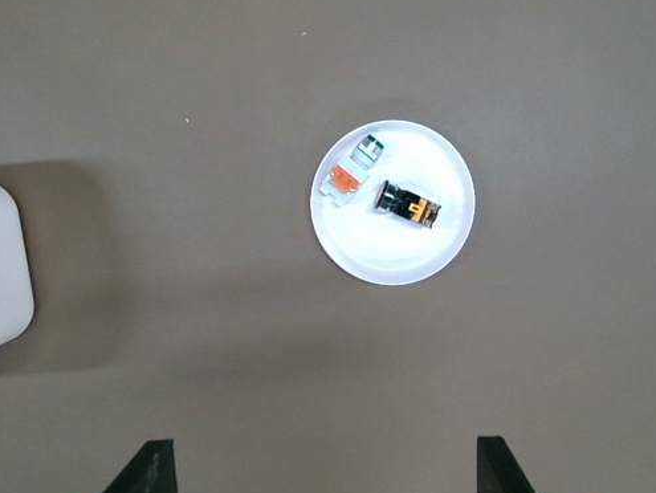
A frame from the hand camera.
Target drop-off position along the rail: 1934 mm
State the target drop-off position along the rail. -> The target drop-off position along the rail is 1934 mm.
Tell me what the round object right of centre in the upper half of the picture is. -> It is a white plate with two small parts on it.
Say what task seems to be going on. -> Picking or placing small electrical parts.
Depth estimate for the orange switch located at (346, 179), please. I need it in millimetres. -> 568 mm
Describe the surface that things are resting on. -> A plain grey-brown flat surface.
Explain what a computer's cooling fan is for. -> It moves air through the computer to carry heat away from its components.
How far does the camera sit from the white plate located at (383, 251), in millimetres? -> 598 mm
Checking: how far is the orange switch located at (346, 179) from the white plate located at (383, 251), in millimetres? -> 96 mm
